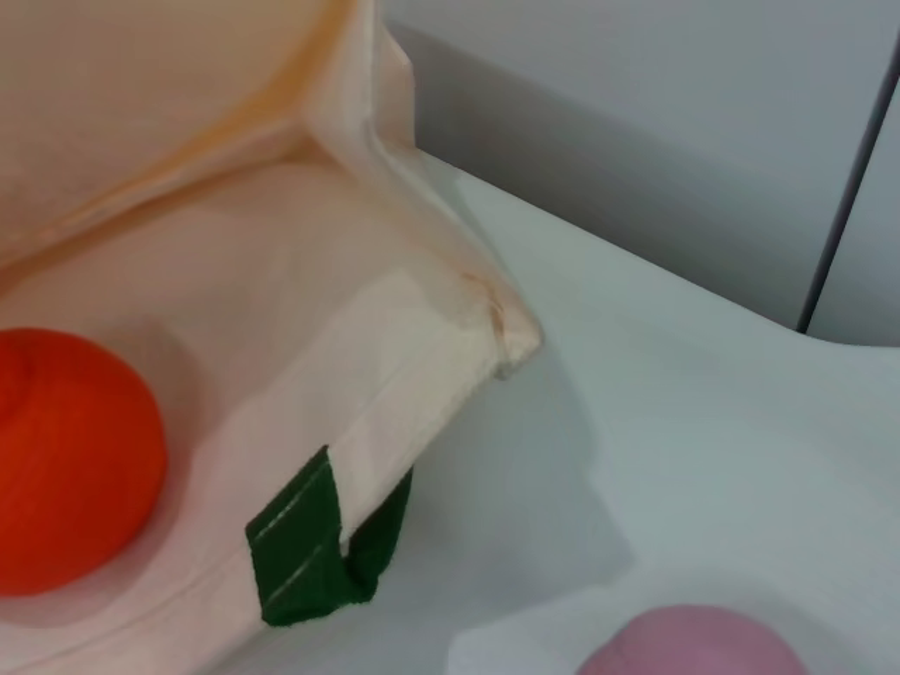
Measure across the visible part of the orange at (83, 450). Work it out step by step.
True size: about 7.5 cm
Edge pixels: (83, 339), (83, 575)
Size in the image = 575 - 339 = 236 px
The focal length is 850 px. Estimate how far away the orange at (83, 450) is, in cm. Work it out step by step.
Depth = focal length * true size / size in the image = 850 * 7.5 / 236 = 27.0 cm
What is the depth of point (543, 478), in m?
0.286
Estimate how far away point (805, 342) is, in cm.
30.8
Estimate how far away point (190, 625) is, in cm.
26.4
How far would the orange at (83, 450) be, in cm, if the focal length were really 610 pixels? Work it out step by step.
Depth = focal length * true size / size in the image = 610 * 7.5 / 236 = 19.4 cm
